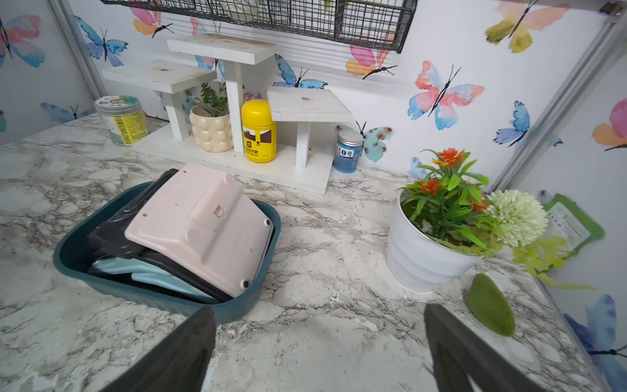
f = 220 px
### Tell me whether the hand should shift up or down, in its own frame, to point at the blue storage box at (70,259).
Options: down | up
down

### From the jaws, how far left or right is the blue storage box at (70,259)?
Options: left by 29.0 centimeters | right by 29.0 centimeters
left by 29.0 centimeters

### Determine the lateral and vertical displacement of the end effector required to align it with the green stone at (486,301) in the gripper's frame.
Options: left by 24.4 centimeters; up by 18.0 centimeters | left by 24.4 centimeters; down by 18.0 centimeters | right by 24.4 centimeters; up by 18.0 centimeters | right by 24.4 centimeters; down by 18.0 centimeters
right by 24.4 centimeters; down by 18.0 centimeters

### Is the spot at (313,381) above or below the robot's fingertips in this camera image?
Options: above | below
below

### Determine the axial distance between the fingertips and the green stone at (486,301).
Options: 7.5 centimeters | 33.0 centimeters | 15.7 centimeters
15.7 centimeters

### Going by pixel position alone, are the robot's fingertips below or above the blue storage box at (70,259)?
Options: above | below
below

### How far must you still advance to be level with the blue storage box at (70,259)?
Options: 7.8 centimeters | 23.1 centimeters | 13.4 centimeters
13.4 centimeters

